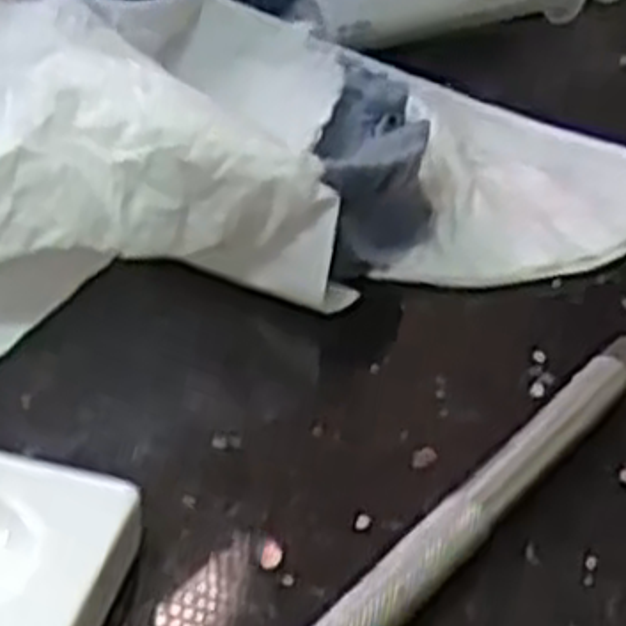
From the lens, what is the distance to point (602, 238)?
0.281 metres

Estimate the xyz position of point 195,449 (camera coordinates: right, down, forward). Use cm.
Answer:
(-1.9, 2.2, 21.8)

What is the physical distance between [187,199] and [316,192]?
2.4 centimetres

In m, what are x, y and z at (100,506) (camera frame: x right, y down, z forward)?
(-0.030, 0.028, 0.190)

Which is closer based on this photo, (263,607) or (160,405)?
(263,607)

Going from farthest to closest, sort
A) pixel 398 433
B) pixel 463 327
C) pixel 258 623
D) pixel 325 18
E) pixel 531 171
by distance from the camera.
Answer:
1. pixel 325 18
2. pixel 531 171
3. pixel 463 327
4. pixel 398 433
5. pixel 258 623

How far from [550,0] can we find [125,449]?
21.7cm

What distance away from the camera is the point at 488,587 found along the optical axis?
197mm

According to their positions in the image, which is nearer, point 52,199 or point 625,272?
point 52,199

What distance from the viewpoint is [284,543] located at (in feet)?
0.663

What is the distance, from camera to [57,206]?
226 mm

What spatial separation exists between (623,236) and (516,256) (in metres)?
0.026

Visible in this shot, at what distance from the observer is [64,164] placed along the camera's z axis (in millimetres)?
228

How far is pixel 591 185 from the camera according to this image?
302mm

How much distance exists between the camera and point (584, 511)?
0.213 metres

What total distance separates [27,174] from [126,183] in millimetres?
18

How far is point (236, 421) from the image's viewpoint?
0.741 ft

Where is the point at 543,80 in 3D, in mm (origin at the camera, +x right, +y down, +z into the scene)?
(61, -62, 364)

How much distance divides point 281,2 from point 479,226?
0.109 metres

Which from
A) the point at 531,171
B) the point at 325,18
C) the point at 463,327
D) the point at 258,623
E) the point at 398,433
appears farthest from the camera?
the point at 325,18

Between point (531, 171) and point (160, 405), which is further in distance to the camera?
point (531, 171)

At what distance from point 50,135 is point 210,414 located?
5.6cm

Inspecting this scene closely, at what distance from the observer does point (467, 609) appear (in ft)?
0.636
